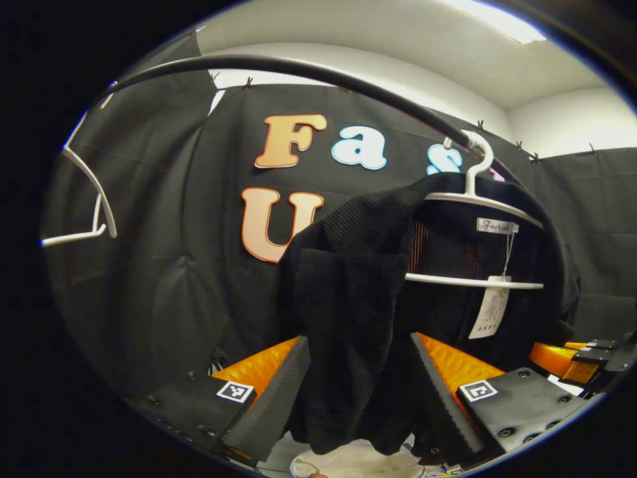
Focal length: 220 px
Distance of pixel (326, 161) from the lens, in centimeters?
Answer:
79.9 centimeters
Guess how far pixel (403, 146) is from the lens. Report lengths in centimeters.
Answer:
78.8 centimeters
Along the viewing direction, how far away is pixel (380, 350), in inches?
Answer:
6.9 inches
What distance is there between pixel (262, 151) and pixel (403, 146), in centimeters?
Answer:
60.2 centimeters
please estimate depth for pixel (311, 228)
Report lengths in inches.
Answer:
9.1 inches
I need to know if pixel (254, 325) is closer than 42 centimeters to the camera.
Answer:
No
